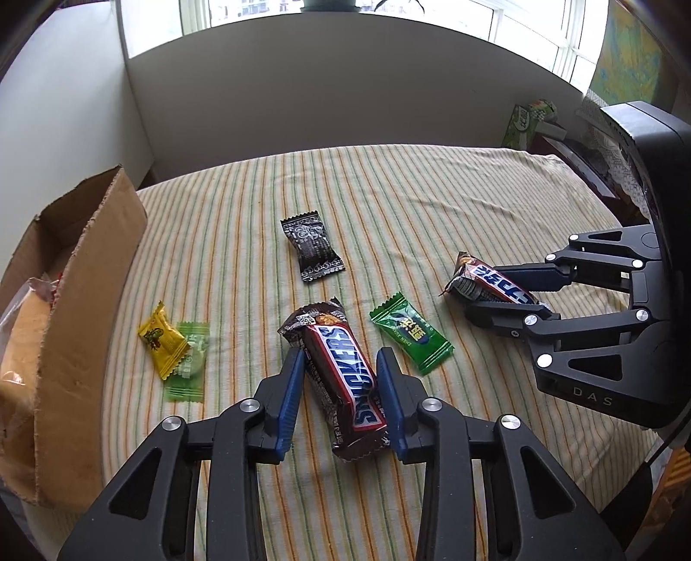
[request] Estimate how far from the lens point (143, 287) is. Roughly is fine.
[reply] ~6 in
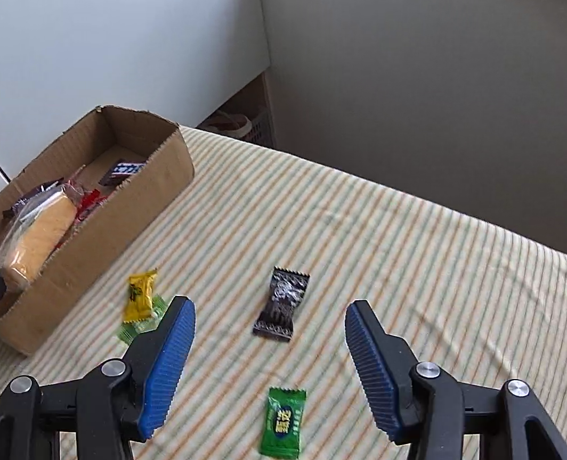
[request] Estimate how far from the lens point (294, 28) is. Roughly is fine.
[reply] ~24 in
